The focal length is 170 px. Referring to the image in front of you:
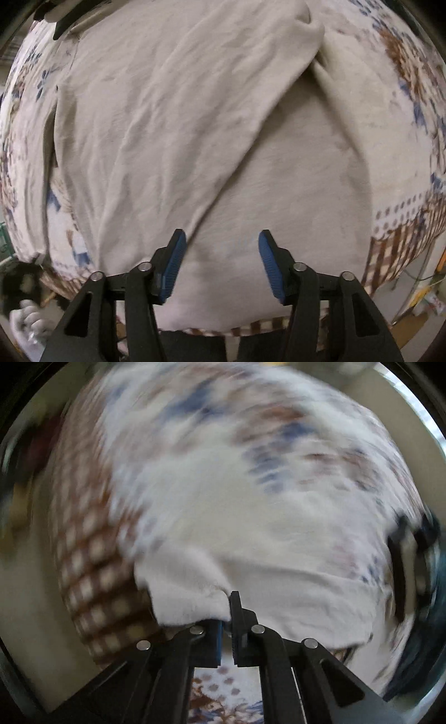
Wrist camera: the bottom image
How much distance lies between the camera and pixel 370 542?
0.252 meters

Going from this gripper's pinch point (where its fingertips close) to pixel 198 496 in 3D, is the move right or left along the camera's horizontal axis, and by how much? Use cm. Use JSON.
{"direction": "left", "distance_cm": 2.4}

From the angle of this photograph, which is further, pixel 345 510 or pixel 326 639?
pixel 345 510

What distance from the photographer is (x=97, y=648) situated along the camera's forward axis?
5.00 inches

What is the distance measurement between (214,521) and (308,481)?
0.532 ft

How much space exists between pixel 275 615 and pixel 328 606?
86mm

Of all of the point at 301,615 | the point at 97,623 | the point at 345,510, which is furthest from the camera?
the point at 345,510

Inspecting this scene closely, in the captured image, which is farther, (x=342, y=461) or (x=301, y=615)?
(x=342, y=461)

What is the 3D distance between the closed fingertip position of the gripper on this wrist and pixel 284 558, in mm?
87

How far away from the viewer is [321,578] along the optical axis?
0.187m

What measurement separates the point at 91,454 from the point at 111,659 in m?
0.242

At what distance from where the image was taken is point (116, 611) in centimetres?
13.3

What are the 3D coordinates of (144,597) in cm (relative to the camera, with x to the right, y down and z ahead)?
(-7.1, 4.5, 14.0)

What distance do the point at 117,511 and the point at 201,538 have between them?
90 mm

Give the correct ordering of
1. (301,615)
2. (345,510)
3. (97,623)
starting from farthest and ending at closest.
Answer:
1. (345,510)
2. (301,615)
3. (97,623)

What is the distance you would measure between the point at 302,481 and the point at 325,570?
0.126 m

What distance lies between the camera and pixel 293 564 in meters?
0.179

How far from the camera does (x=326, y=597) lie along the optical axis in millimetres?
184

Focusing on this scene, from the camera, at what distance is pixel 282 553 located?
179 millimetres

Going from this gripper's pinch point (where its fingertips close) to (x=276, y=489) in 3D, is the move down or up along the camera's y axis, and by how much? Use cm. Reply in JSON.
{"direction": "up", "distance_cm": 10.7}

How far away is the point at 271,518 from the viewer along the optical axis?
18.1cm

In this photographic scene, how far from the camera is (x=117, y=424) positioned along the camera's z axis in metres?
0.149

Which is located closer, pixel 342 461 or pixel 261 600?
pixel 261 600

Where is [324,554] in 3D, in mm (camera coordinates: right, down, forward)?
(135, 7, 199)

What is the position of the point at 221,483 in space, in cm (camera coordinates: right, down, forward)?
(-0.1, -7.0, 17.2)

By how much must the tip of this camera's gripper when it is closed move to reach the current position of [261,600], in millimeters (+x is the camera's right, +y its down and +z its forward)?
(39, 17, 34)

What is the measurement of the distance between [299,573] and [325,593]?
5.4cm
